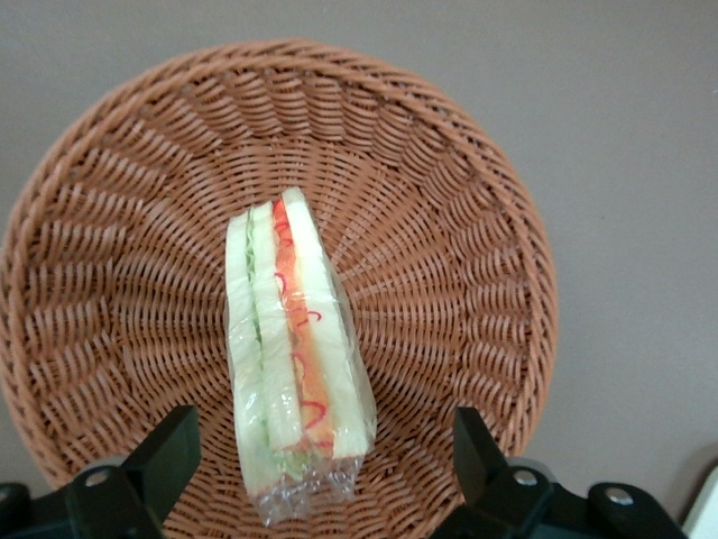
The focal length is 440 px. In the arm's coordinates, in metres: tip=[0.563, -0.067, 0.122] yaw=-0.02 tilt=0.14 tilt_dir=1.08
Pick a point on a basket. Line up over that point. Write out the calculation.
Basket: pixel (450, 247)
Where the gripper would land: (329, 414)
Offset right in the picture ≈ 0.076 m
Offset up in the picture ≈ 0.064 m
Picture right, in the arm's axes = (cos(yaw), sin(yaw)) = (cos(-0.02), sin(-0.02)) = (1.000, -0.020)
Picture up, in the arm's axes = (-sin(yaw), cos(yaw)) = (0.020, 1.000)
Move = offset right × picture right + offset up × picture up = 0.076 × (1.000, -0.020) + 0.064 × (0.020, 1.000) = (0.077, 0.062) m
Goal = tip + move = (0.563, -0.067) + (0.077, 0.062) = (0.640, -0.005) m
Distance to move = √(0.077² + 0.062²) = 0.099 m
Lined up before moving (within 0.02 m)? 0.099 ≥ 0.02, so no
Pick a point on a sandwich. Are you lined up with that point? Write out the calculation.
Sandwich: pixel (295, 355)
Where the gripper would land: (329, 414)
Offset right in the picture ≈ -0.013 m
Offset up in the picture ≈ 0.020 m
Picture right, in the arm's axes = (cos(yaw), sin(yaw)) = (cos(-0.02), sin(-0.02)) = (1.000, -0.020)
Picture up, in the arm's axes = (-sin(yaw), cos(yaw)) = (0.020, 1.000)
Move = offset right × picture right + offset up × picture up = -0.013 × (1.000, -0.020) + 0.020 × (0.020, 1.000) = (-0.013, 0.020) m
Goal = tip + move = (0.563, -0.067) + (-0.013, 0.020) = (0.550, -0.047) m
Distance to move = √((-0.013)² + 0.020²) = 0.024 m
Lined up (within 0.02 m)? 0.024 ≥ 0.02, so no
